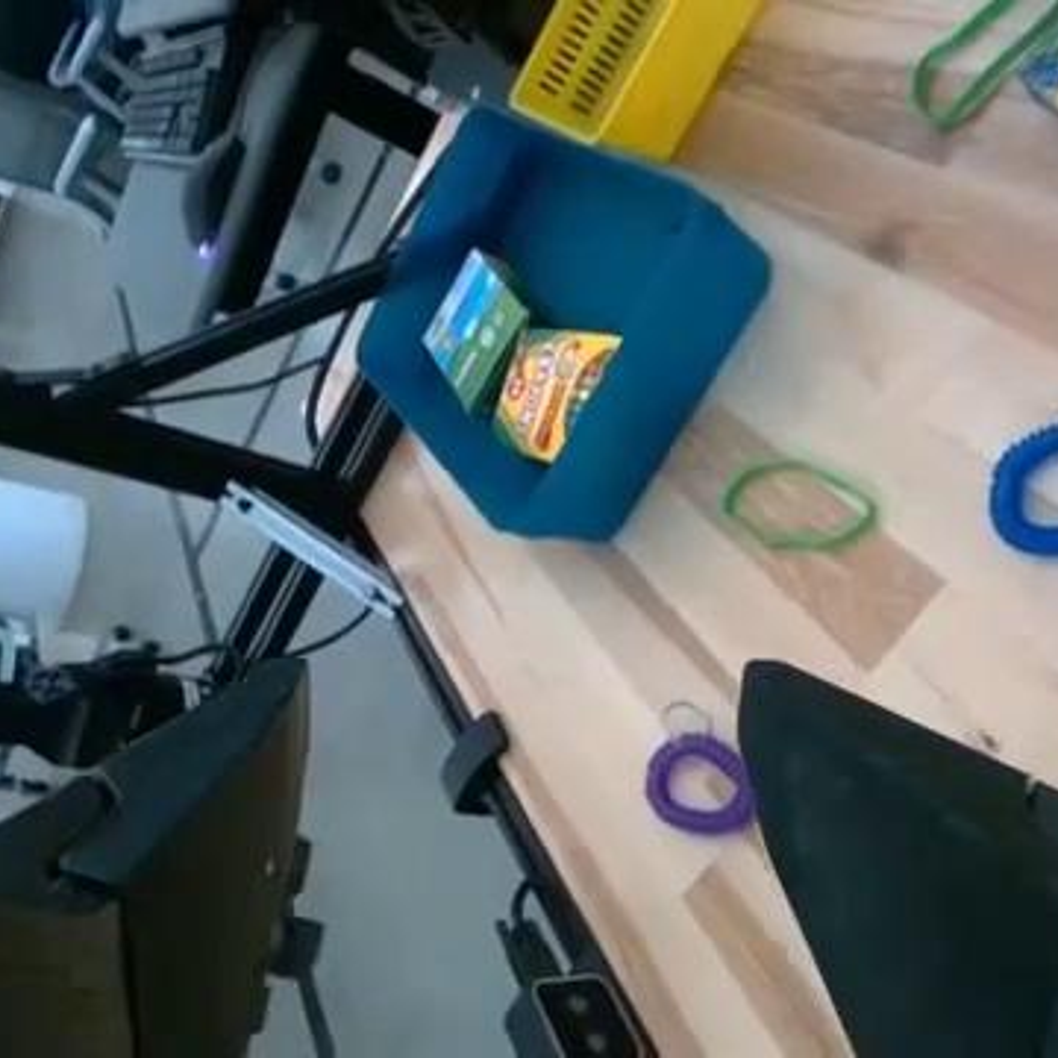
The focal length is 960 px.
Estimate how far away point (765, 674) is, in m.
0.101
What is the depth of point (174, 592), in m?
3.457
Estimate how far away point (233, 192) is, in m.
0.973
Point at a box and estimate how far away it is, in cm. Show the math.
Location: (477, 327)
Edge pixels: (453, 382), (508, 272)
Size in the image = sqrt((508 - 453)^2 + (382 - 272)^2) = 123 px
Physical size ≈ 7.6 cm
Distance = focal length * physical size / size in the image = 960 * 7.6 / 123 = 59.3 cm
